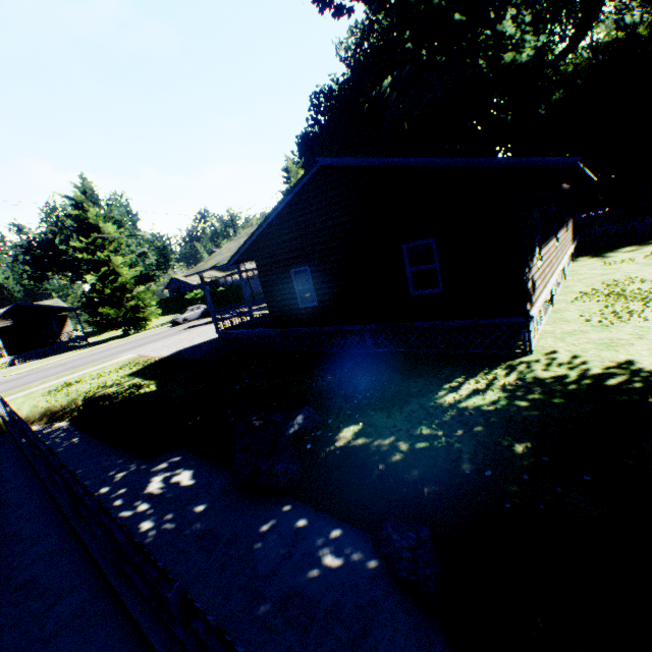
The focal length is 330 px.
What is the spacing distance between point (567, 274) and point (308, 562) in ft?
60.7

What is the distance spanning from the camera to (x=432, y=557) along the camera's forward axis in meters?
4.44

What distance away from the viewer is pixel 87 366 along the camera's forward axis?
2353 cm

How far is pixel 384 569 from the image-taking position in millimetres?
4961

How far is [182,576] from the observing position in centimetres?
569

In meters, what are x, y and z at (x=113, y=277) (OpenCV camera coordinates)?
(-24.17, -5.51, 37.09)

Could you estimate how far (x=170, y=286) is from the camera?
64.1 m

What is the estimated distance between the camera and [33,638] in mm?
5211

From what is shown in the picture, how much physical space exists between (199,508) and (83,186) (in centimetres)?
4293

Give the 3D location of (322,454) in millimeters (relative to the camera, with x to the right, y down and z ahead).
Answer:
(-73, 2642, 6684)

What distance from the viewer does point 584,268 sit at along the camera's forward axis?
1745 centimetres

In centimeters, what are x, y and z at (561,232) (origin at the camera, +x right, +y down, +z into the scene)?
(1120, -443, 1548)

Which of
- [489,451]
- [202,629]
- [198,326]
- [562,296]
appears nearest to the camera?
[202,629]

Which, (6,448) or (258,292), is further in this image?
(258,292)

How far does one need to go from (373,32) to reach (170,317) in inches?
1994

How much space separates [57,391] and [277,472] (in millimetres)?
17729

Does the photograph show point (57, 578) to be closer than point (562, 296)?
Yes

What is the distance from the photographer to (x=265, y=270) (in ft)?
46.7

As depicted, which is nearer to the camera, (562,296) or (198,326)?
(562,296)

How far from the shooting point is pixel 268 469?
6.93 metres

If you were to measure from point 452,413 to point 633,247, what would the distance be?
21990 millimetres

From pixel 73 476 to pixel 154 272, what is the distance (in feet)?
190

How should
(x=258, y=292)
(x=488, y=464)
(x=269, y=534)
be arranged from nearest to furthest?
(x=488, y=464)
(x=269, y=534)
(x=258, y=292)
